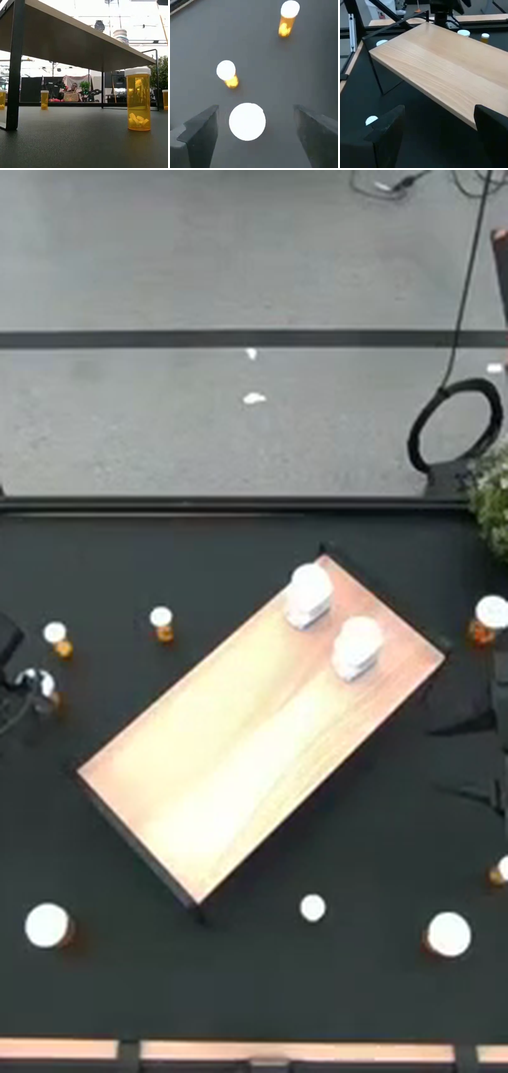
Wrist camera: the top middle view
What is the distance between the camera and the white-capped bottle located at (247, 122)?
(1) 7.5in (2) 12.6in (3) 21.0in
1
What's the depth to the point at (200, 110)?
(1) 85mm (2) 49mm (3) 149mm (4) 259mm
4
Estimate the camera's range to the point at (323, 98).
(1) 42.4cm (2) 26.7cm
2
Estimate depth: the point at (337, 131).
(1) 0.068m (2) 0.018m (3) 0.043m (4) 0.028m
1
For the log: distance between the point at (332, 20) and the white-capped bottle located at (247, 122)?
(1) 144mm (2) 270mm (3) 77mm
2
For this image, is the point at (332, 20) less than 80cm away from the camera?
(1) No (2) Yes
2
